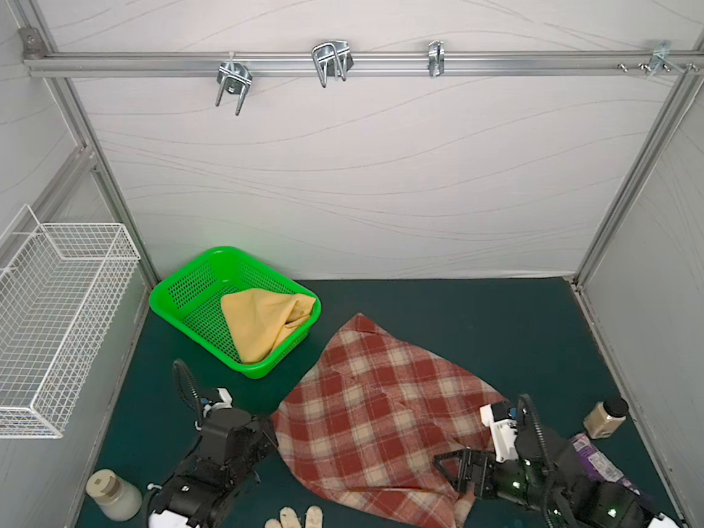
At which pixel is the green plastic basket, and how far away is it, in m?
(192, 299), 1.176 m
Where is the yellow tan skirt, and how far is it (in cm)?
(262, 316), 107.5 cm
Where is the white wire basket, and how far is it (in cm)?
(10, 352), 69.6 cm
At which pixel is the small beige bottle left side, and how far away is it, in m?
(108, 490), 0.764 m
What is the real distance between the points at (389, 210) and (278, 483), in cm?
68.4
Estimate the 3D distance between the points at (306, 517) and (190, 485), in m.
0.308
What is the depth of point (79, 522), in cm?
83.6
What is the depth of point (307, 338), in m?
1.101
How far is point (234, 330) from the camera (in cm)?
108.1
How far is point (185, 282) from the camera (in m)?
1.139
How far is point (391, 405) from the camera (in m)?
0.972
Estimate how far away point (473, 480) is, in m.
0.666
